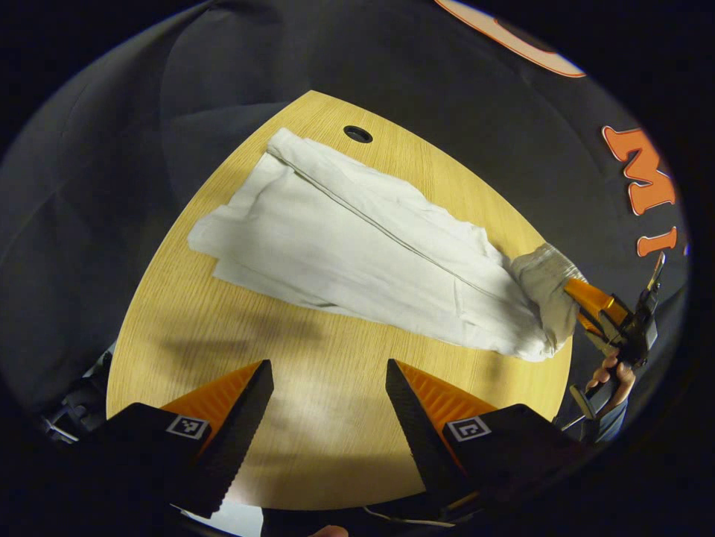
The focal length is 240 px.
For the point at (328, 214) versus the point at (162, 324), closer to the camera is the point at (162, 324).
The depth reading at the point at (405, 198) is 31.3 centimetres.
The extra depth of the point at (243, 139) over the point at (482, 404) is 27.3 centimetres.
